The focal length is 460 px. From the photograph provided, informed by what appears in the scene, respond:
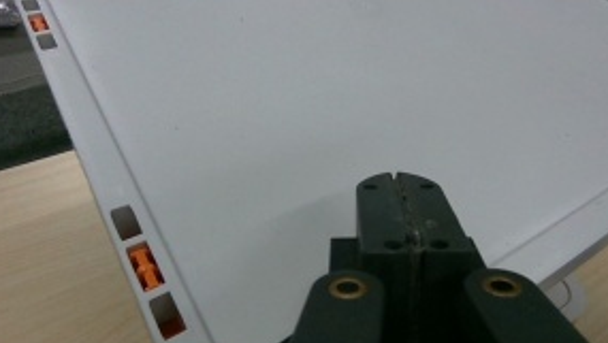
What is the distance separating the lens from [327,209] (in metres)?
0.112

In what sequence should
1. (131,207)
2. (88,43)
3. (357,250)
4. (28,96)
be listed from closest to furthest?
(357,250), (131,207), (88,43), (28,96)

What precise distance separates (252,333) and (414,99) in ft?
0.331

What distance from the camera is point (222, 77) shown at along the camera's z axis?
16.4 cm

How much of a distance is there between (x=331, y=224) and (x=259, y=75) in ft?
0.252

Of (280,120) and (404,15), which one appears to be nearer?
(280,120)

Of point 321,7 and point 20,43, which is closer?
point 321,7

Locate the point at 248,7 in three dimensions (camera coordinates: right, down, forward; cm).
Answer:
(-2.2, -6.7, 19.3)

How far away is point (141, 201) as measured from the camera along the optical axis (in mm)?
105

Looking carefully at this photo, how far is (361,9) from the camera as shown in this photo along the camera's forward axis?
0.194 meters

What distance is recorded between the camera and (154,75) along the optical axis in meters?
0.160

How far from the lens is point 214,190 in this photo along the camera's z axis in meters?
0.116

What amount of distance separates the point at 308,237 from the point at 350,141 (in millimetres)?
43

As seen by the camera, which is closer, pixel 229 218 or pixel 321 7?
pixel 229 218

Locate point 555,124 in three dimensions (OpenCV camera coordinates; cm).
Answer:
(8.3, -1.6, 14.5)

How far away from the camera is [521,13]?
0.191 meters

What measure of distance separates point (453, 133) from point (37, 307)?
0.257 m

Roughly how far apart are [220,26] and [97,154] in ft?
0.289

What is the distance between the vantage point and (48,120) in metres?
1.301

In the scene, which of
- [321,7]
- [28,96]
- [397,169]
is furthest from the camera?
[28,96]

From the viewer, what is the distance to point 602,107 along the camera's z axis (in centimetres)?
15.2

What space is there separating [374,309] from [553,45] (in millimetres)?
161

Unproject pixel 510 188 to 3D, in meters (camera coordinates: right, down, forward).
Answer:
(0.055, 0.005, 0.118)
